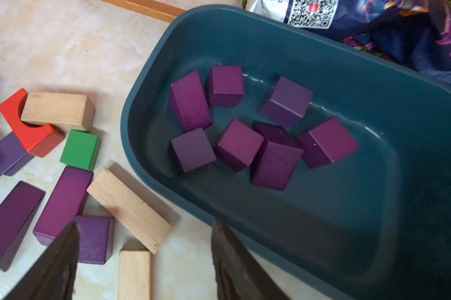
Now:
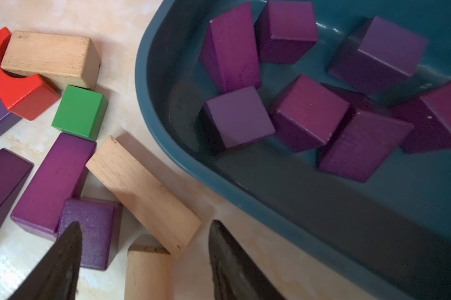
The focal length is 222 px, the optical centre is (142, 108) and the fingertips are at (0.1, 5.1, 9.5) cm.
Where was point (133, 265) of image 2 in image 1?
[123, 261]
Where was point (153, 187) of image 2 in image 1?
[137, 203]
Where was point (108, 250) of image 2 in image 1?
[105, 251]
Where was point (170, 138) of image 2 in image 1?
[143, 170]
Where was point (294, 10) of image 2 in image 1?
[228, 73]
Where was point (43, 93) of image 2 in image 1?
[52, 137]
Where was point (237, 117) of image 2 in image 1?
[191, 150]
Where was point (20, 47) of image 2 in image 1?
[35, 103]
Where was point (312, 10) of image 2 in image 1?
[241, 72]
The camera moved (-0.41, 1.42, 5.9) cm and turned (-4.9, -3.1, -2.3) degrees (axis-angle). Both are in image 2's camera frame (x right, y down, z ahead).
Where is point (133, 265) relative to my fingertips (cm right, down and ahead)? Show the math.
Match in image 1: (123, 261)
Lens distortion: small
With the camera's turn undone = (123, 261) rotated by (4.9, 3.1, 2.3) degrees = (130, 233)
Parallax in y = 233 − 265 = -32 px
Pixels from centre = 233 − 108 = 125 px
Depth = (focal length × move down − pixels from centre × move ahead) ÷ parallax = (222 × 1.42 − 125 × 5.9) ÷ (-32) = (315.24 − 737.5) ÷ (-32) = -422.26 ÷ (-32) = 13.2 cm
Right of the camera ≈ -0.6 cm
Down from the camera ≈ 8.8 cm
Offset = (right, down, depth) − fingertips = (-0.6, 8.8, 13.2) − (0.1, 5.1, 9.5) = (-0.7, 3.7, 3.7) cm
Is that point where the fingertips would close? no
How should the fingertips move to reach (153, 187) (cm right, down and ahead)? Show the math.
Match in image 1: (137, 203)
Lens distortion: small
With the camera's turn undone = (137, 203) rotated by (4.9, 3.1, 2.3) degrees = (146, 181)
Parallax in x = 146 − 153 = -7 px, too small to triangulate
Depth ≈ 13.6 cm
Right of the camera ≈ 0.7 cm
Down from the camera ≈ 4.6 cm
Offset = (right, down, depth) − fingertips = (0.7, 4.6, 13.6) − (0.1, 5.1, 9.5) = (0.6, -0.5, 4.1) cm
Is that point where the fingertips would close? no
